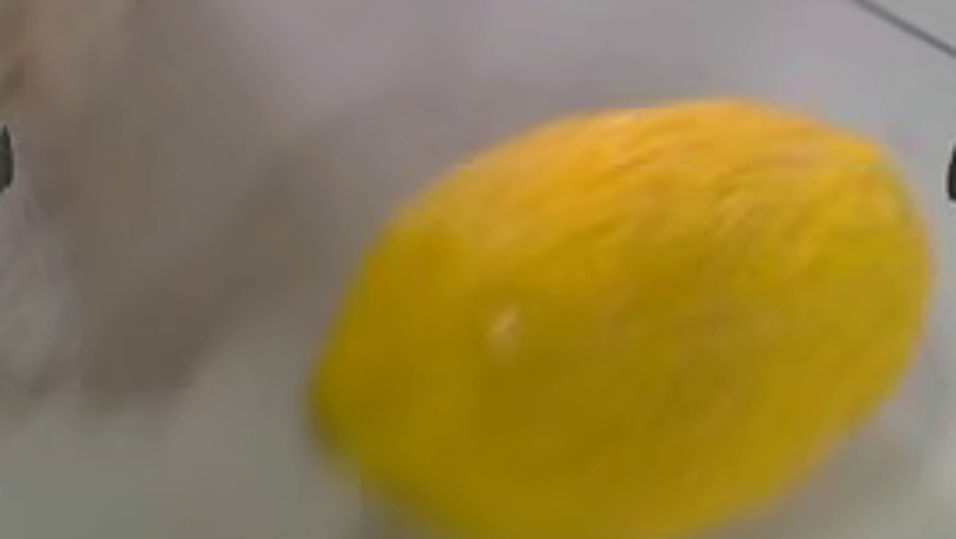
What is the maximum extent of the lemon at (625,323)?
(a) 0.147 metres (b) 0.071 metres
b

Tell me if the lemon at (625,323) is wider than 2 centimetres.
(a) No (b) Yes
b

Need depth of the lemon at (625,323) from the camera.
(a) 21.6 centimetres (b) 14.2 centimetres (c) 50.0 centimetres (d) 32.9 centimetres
b

